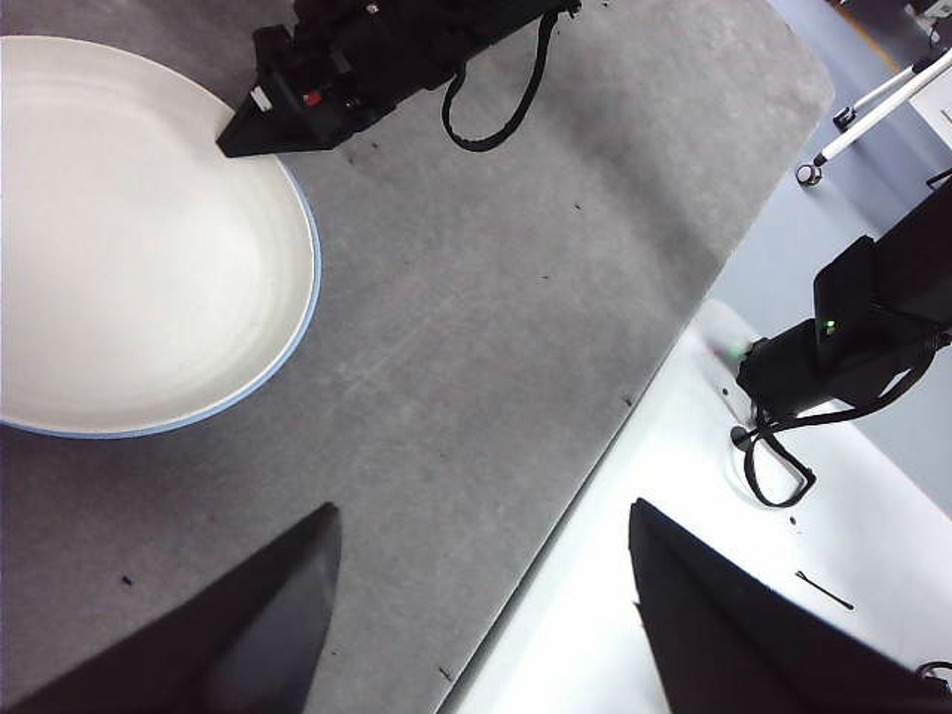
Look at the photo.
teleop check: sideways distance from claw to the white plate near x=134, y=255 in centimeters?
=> Left by 17.0cm.
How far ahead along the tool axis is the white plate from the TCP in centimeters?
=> 21.6cm.
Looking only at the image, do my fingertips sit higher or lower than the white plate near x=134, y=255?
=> Lower.
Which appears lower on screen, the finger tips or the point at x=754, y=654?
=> The point at x=754, y=654.
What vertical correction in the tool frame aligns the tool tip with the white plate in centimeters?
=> Up by 0.3cm.
